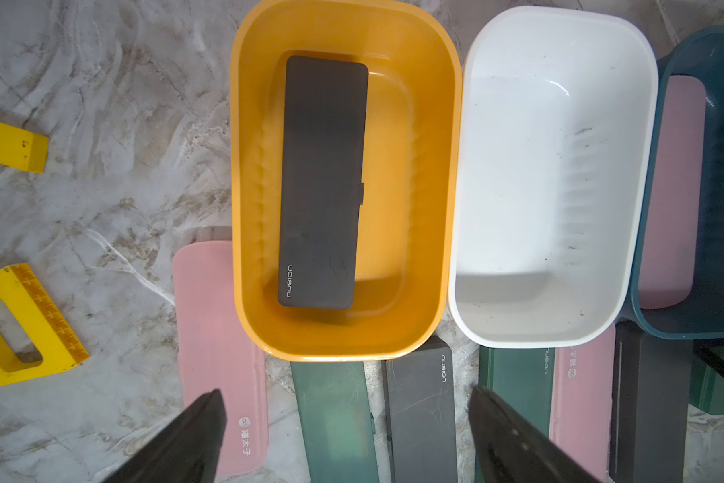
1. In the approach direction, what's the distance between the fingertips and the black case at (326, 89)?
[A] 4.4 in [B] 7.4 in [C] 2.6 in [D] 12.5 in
B
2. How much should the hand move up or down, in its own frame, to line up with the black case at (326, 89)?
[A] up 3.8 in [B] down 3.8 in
A
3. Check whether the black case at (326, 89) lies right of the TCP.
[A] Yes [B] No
B
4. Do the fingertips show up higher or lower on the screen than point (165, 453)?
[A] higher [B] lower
A
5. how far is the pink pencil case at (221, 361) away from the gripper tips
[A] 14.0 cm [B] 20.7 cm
B
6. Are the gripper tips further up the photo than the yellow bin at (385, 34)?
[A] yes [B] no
B
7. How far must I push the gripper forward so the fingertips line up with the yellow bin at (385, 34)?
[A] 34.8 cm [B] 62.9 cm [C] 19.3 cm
C
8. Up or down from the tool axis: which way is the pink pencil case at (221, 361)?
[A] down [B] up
A
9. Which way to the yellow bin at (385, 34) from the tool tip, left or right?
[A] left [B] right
B
